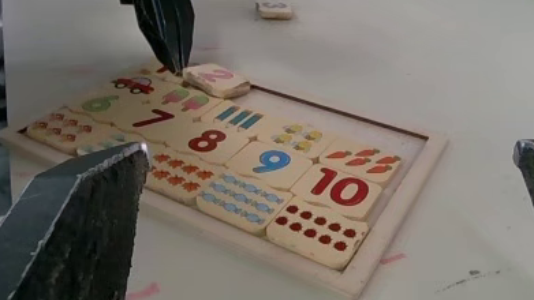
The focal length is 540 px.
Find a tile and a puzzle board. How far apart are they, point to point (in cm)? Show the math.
Tile: pixel (306, 229), depth ≈ 21.9 cm
Puzzle board: pixel (258, 236), depth ≈ 21.7 cm
Gap in the image plane ≈ 2.0 cm
Depth gap = 21.9 − 21.7 = 0.2 cm
Straight-line distance = √(gap in the image plane² + depth gap²) = √(2.0² + 0.2²) = 2.0 cm
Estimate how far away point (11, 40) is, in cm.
38.5
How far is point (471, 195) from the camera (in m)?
0.249
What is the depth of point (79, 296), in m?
0.071
